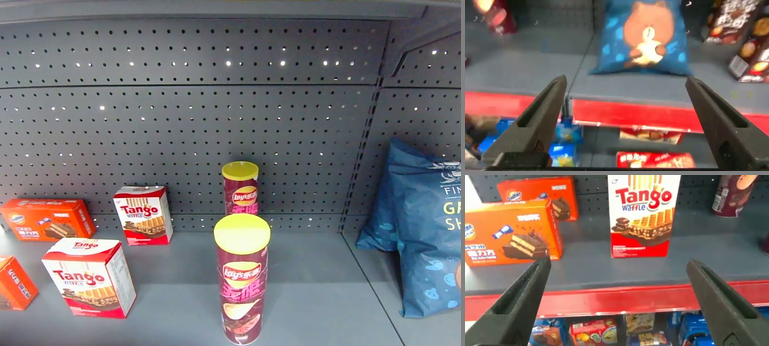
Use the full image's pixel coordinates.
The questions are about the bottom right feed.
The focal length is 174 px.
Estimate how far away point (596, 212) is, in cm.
49.5
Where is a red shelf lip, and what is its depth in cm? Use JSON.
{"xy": [647, 301], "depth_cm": 26.2}
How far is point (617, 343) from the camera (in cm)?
63.1
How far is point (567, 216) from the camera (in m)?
0.461
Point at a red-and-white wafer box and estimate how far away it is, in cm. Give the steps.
Pixel: (644, 217)
Edge pixels: (610, 216), (673, 216)
Size in the image = 673 - 610 = 63 px
True size ≈ 9.7 cm
Depth = focal length · true size / size in the image = 174 · 9.7 / 63 = 26.8 cm
